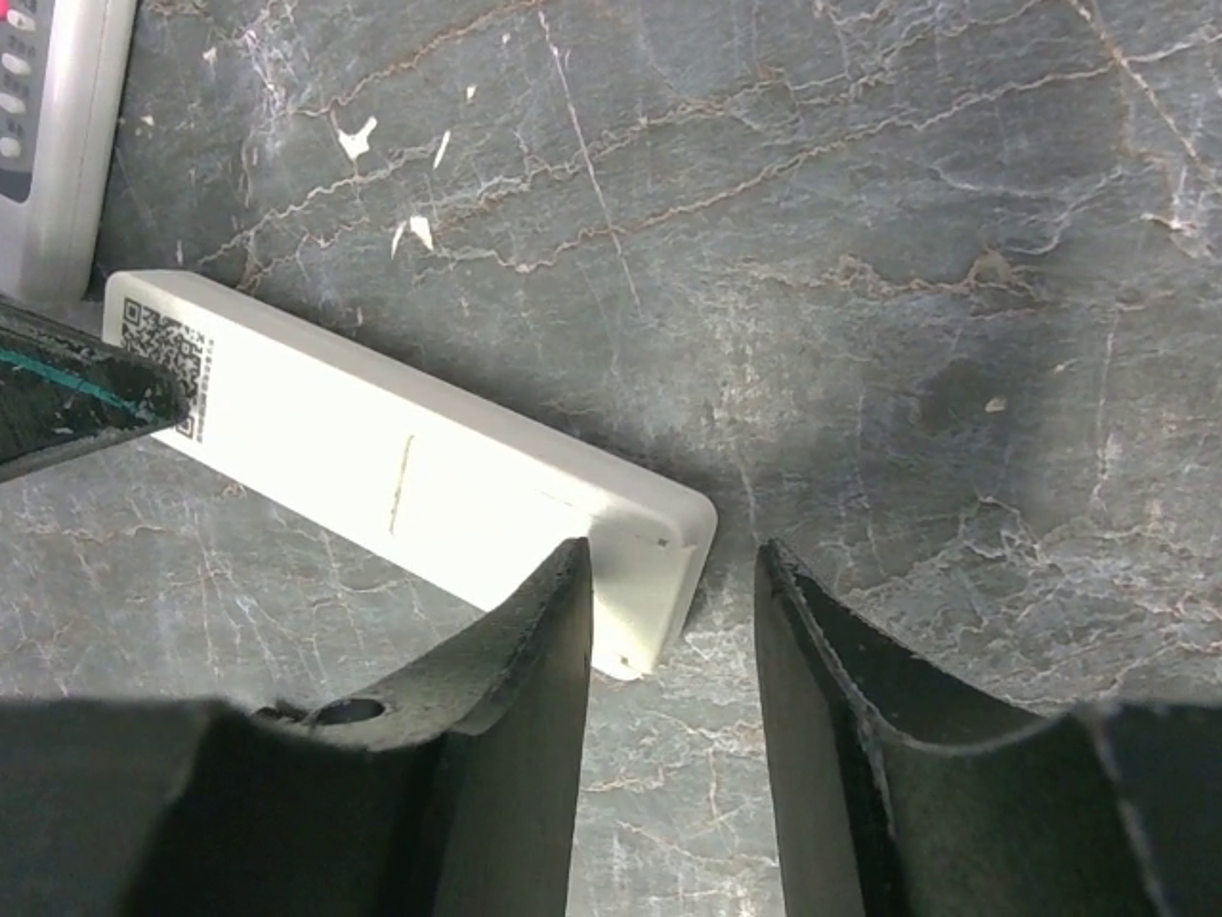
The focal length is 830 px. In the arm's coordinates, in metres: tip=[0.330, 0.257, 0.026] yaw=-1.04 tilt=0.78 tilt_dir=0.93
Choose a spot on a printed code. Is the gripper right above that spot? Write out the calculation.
Printed code: at (155, 335)
Where the gripper would land: (674, 553)
Gap right in the image ≈ -0.122 m
Gap up in the image ≈ 0.038 m
Image right, in the arm's axes = (cos(yaw), sin(yaw)) = (cos(-1.04), sin(-1.04)) = (0.506, -0.862)
Image up, in the arm's axes = (-sin(yaw), cos(yaw)) = (0.862, 0.506)
Move = gap right × image right + gap up × image up = -0.122 × (0.506, -0.862) + 0.038 × (0.862, 0.506) = (-0.029, 0.124) m
Goal = tip + move = (0.330, 0.257) + (-0.029, 0.124) = (0.301, 0.381) m
Length of the move = √((-0.029)² + 0.124²) = 0.127 m
Lined up (within 0.02 m)? 0.127 ≥ 0.02, so no
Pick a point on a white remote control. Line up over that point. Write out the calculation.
White remote control: at (21, 58)
Where the gripper would land: (674, 553)
Gap right in the image ≈ -0.161 m
Gap up in the image ≈ 0.100 m
Image right, in the arm's axes = (cos(yaw), sin(yaw)) = (cos(-1.04), sin(-1.04)) = (0.506, -0.862)
Image up, in the arm's axes = (-sin(yaw), cos(yaw)) = (0.862, 0.506)
Move = gap right × image right + gap up × image up = -0.161 × (0.506, -0.862) + 0.100 × (0.862, 0.506) = (0.005, 0.189) m
Goal = tip + move = (0.330, 0.257) + (0.005, 0.189) = (0.335, 0.446) m
Length of the move = √(0.005² + 0.189²) = 0.189 m
Lined up already (within 0.02 m)? 0.189 ≥ 0.02, so no
